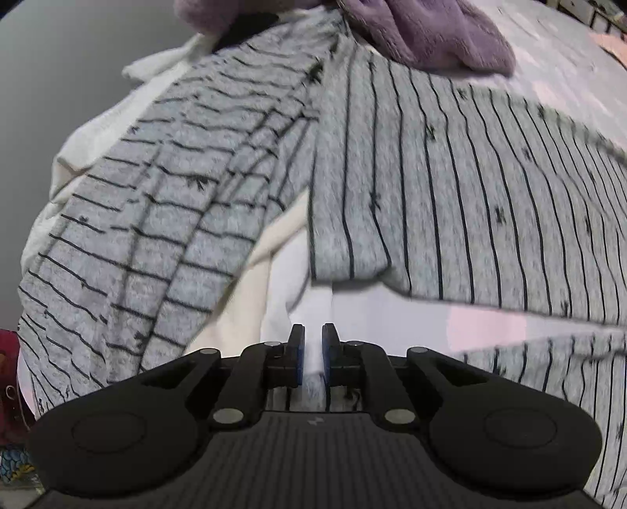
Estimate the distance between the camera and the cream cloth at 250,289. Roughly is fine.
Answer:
Around 19 cm
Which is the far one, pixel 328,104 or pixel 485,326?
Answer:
Pixel 328,104
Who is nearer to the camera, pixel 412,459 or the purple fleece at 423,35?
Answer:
Pixel 412,459
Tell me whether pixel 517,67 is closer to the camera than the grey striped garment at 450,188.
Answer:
No
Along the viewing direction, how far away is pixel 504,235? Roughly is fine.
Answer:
Around 22 cm
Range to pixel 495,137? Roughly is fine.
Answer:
Around 26 cm
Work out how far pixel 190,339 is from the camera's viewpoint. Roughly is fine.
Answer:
Around 17 cm
